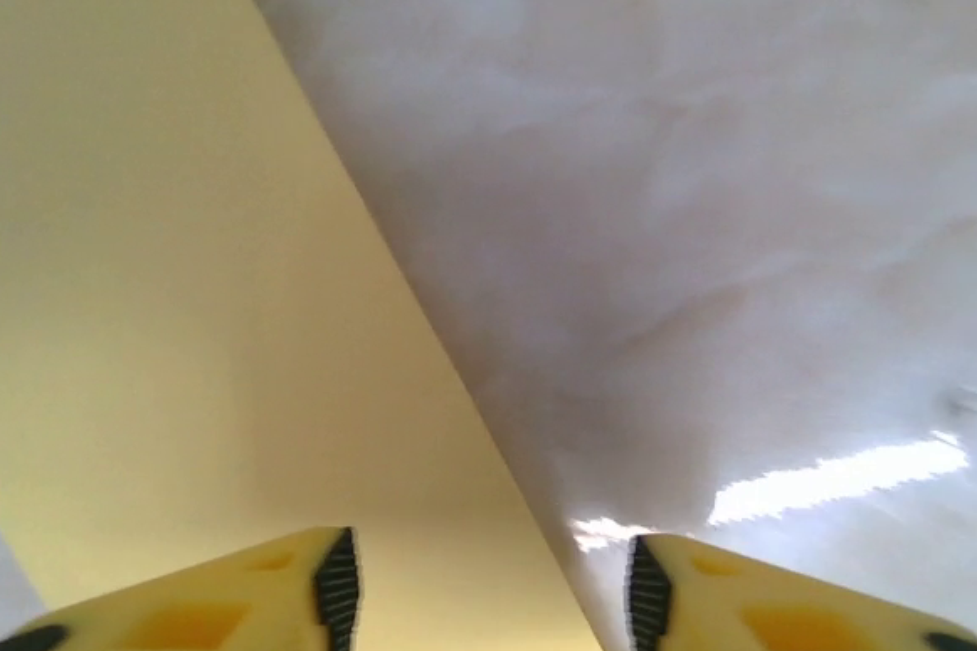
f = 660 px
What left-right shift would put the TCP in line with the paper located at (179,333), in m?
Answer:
left by 0.057
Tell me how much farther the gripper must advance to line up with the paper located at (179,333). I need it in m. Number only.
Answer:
0.036
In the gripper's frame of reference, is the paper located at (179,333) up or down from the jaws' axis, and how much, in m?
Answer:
up by 0.018
